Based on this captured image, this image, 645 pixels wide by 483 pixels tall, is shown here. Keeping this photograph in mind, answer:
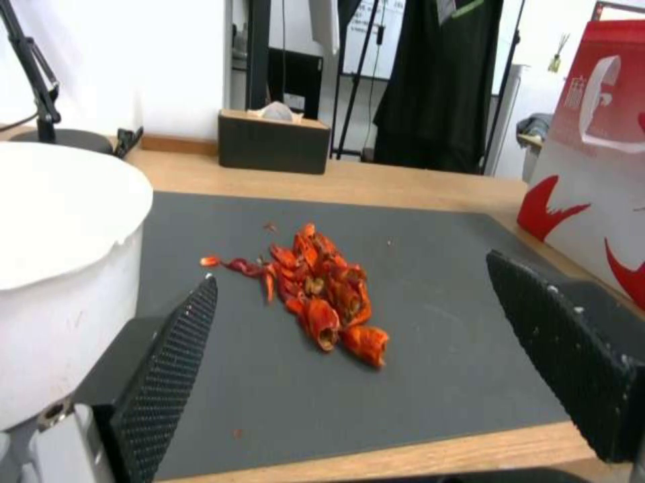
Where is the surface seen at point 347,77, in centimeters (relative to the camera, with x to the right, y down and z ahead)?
(18.4, -94.9, 245.2)

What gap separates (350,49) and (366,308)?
232.0cm

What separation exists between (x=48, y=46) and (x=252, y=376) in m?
0.692

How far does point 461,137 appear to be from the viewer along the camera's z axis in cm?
125.7

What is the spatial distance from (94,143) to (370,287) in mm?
520

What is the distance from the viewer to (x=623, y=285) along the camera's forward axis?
0.503 m

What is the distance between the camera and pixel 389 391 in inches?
11.38

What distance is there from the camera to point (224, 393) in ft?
0.859

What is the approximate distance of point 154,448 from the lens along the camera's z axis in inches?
3.00

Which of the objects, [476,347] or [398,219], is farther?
[398,219]

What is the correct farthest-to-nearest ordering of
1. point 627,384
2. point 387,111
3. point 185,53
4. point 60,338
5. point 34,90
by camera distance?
point 387,111 > point 185,53 > point 34,90 > point 60,338 > point 627,384

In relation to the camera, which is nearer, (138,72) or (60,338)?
(60,338)

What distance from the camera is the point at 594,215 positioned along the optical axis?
20.89 inches

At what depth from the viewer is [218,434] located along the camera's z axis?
0.772 feet

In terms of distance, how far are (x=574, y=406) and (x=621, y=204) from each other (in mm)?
576

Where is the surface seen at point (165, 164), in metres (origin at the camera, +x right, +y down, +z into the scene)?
(-0.304, -0.117, 0.626)

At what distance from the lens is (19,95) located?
638 mm

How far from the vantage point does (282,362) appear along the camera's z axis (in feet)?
0.968

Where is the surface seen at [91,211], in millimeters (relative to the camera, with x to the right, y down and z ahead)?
(-240, -26, 334)

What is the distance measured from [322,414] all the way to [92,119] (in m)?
0.707

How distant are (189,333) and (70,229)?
330 millimetres

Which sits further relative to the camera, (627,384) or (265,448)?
(265,448)

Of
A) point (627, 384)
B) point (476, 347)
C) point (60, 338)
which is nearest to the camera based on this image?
point (627, 384)
